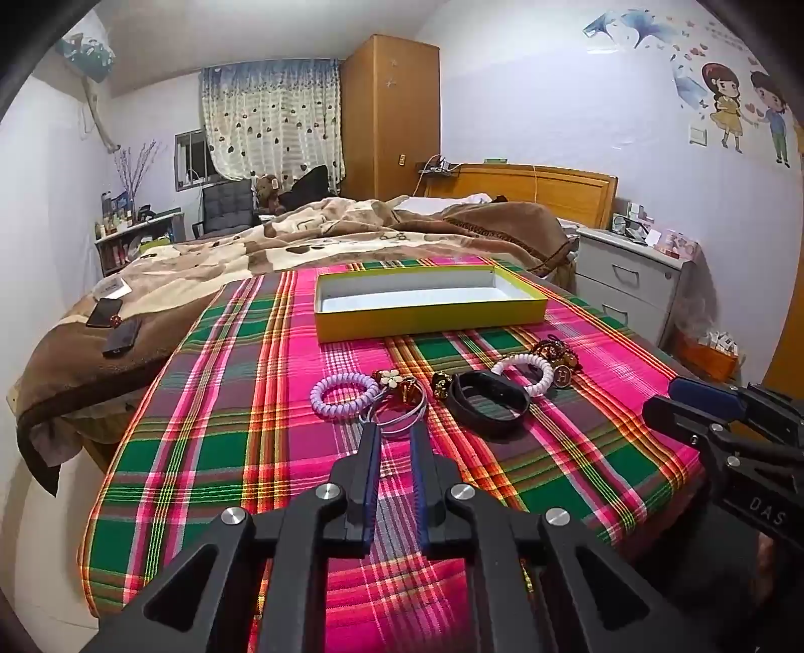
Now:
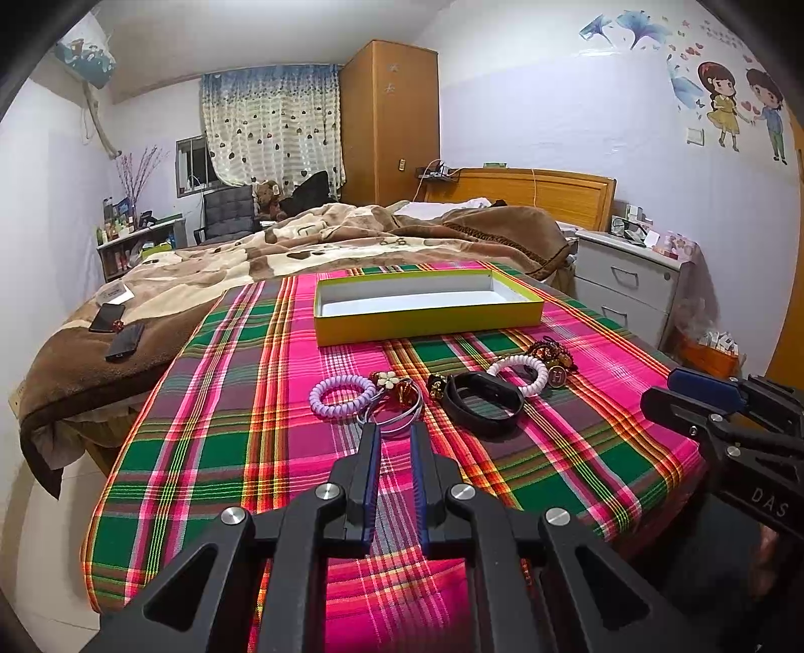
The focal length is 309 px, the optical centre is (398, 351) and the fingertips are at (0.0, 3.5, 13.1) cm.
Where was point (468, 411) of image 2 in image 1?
[473, 411]
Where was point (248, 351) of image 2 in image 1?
[247, 348]
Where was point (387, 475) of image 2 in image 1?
[391, 478]
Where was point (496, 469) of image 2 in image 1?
[502, 471]
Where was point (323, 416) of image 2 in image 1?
[325, 415]
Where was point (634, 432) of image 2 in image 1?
[639, 433]
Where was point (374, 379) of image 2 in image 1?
[377, 378]
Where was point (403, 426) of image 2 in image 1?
[407, 426]
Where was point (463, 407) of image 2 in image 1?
[468, 407]
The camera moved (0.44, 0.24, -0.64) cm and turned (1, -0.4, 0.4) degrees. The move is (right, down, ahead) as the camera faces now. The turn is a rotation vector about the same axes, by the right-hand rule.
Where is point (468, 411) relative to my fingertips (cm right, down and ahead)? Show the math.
Match in image 1: (473, 411)
Lens distortion: small
Without the rotation = (473, 411) rotated by (-1, 0.4, -0.4) degrees = (476, 416)
Parallax in x = 476 - 468 = 8 px, too small to triangulate
Depth by eye ≈ 21.3 cm
Right of the camera ≈ 4.9 cm
Down from the camera ≈ 4.3 cm
From the fingertips = (right, down, depth) - fingertips = (4.9, 4.3, 21.3) - (0.0, 3.5, 13.1) = (4.9, 0.8, 8.2) cm
Would the fingertips close on that exact spot? no
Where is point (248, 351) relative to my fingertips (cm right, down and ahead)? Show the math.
Match in image 1: (247, 348)
Lens distortion: small
Without the rotation = (247, 348) rotated by (-1, 0.4, -0.4) degrees = (250, 354)
Parallax in y = 354 - 351 = 3 px, too small to triangulate
Depth by eye ≈ 31.7 cm
Right of the camera ≈ -16.8 cm
Down from the camera ≈ 0.1 cm
From the fingertips = (right, down, depth) - fingertips = (-16.8, 0.1, 31.7) - (0.0, 3.5, 13.1) = (-16.8, -3.4, 18.6) cm
Would the fingertips close on that exact spot? no
